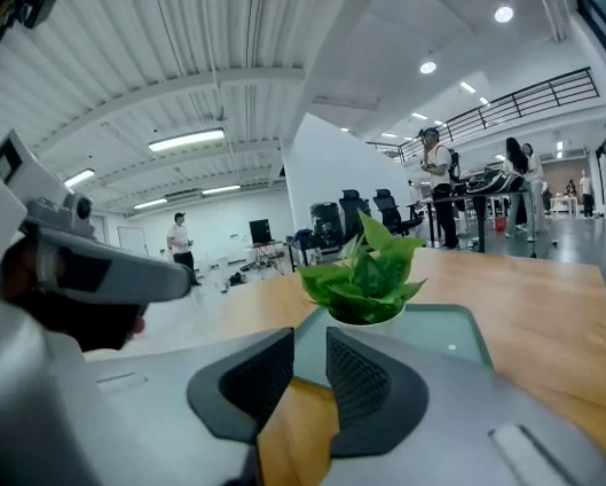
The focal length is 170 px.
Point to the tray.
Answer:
[457,334]

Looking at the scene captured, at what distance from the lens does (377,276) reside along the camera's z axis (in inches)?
8.85

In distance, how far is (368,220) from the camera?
0.884ft

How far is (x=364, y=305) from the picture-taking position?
0.661ft

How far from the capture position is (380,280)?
0.223 metres

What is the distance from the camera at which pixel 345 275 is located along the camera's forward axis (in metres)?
0.225

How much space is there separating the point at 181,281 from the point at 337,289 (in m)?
0.172

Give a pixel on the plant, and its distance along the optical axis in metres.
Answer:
(367, 275), 0.227 metres

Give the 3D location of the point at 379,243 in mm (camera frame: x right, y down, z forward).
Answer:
(121, 1, 258)

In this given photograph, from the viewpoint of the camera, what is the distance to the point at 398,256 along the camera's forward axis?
231mm

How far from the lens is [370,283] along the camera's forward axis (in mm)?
224

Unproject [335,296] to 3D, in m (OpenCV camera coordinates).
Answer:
(0.041, 0.070, 0.217)

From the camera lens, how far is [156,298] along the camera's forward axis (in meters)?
0.088
